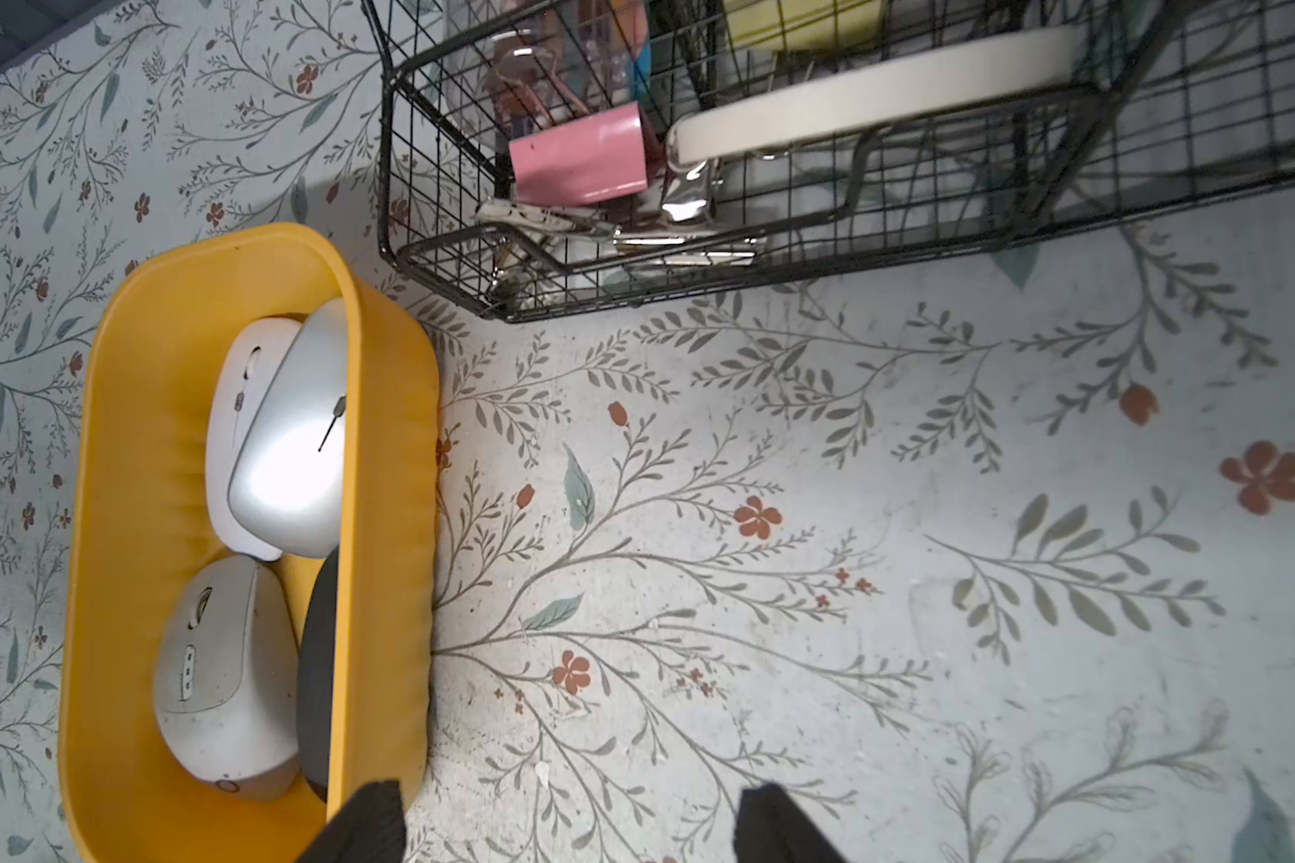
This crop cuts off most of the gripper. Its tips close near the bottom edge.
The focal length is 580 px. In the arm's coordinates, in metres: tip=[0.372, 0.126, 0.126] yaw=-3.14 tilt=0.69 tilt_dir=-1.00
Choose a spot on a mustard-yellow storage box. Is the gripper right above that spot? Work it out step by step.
Mustard-yellow storage box: pixel (189, 850)
Going straight down, the gripper lands at: (716, 669)
Gap right in the picture ≈ -0.227 m
Gap up in the picture ≈ -0.088 m
Picture right, in the arm's axes = (cos(yaw), sin(yaw)) = (cos(-3.14), sin(-3.14)) = (-1.000, -0.002)
Picture up, in the arm's axes = (-sin(yaw), cos(yaw)) = (0.002, -1.000)
Move = gap right × picture right + gap up × picture up = -0.227 × (-1.000, -0.002) + (-0.088) × (0.002, -1.000) = (0.227, 0.088) m
Target = tip + move = (0.372, 0.126) + (0.227, 0.088) = (0.599, 0.214) m
Length of the move = √(0.227² + 0.088²) = 0.243 m
Lined up (within 0.02 m)? 0.243 ≥ 0.02, so no
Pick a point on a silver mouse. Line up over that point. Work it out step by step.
Silver mouse: pixel (292, 456)
Going straight down, the gripper lands at: (716, 669)
Gap right in the picture ≈ -0.171 m
Gap up in the picture ≈ 0.075 m
Picture right, in the arm's axes = (cos(yaw), sin(yaw)) = (cos(-3.14), sin(-3.14)) = (-1.000, -0.002)
Picture up, in the arm's axes = (-sin(yaw), cos(yaw)) = (0.002, -1.000)
Move = gap right × picture right + gap up × picture up = -0.171 × (-1.000, -0.002) + 0.075 × (0.002, -1.000) = (0.171, -0.075) m
Target = tip + move = (0.372, 0.126) + (0.171, -0.075) = (0.543, 0.051) m
Length of the move = √(0.171² + (-0.075)²) = 0.187 m
Lined up before the move (within 0.02 m)? 0.187 ≥ 0.02, so no
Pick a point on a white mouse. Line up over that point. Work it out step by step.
White mouse: pixel (224, 678)
Going straight down, the gripper lands at: (716, 669)
Gap right in the picture ≈ -0.213 m
Gap up in the picture ≈ -0.016 m
Picture right, in the arm's axes = (cos(yaw), sin(yaw)) = (cos(-3.14), sin(-3.14)) = (-1.000, -0.002)
Picture up, in the arm's axes = (-sin(yaw), cos(yaw)) = (0.002, -1.000)
Move = gap right × picture right + gap up × picture up = -0.213 × (-1.000, -0.002) + (-0.016) × (0.002, -1.000) = (0.213, 0.016) m
Target = tip + move = (0.372, 0.126) + (0.213, 0.016) = (0.585, 0.142) m
Length of the move = √(0.213² + 0.016²) = 0.214 m
Lined up before the move (within 0.02 m)? 0.214 ≥ 0.02, so no
